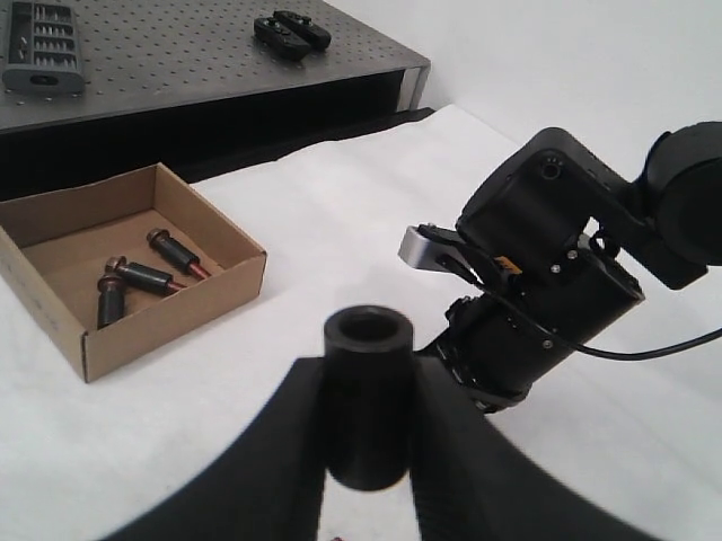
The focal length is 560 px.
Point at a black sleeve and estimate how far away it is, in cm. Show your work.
Location: (368, 406)
Edge pixels: (358, 490), (374, 305)
Apparent size = sqrt((374 - 358)^2 + (490 - 305)^2) = 186 px
Real size: about 3.7 cm
Depth = focal length * real size / apparent size = 560 * 3.7 / 186 = 11.1 cm
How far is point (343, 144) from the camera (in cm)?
72.3
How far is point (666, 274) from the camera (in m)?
0.287
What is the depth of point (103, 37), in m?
0.664
